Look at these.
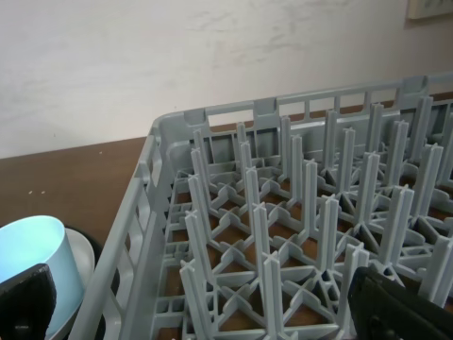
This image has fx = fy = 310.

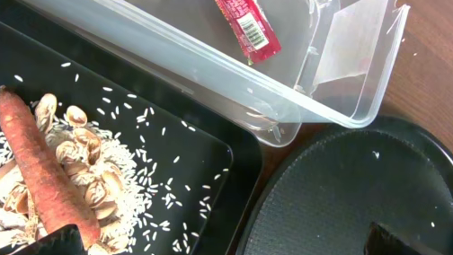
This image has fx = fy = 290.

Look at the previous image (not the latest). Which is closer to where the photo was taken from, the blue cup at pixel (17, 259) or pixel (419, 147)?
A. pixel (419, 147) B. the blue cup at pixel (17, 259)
B
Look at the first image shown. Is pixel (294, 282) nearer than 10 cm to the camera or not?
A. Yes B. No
B
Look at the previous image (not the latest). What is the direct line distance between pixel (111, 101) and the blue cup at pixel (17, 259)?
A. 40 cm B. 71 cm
A
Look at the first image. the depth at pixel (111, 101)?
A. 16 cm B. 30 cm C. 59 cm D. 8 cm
C
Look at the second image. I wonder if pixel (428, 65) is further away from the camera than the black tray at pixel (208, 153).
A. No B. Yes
B
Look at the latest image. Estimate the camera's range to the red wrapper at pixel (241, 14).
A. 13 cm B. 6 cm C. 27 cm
C
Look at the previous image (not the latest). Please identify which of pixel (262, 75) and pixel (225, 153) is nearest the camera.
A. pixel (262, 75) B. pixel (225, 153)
B
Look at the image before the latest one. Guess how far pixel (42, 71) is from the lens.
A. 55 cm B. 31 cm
A
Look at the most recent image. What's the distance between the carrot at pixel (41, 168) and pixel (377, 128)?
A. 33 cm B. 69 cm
A
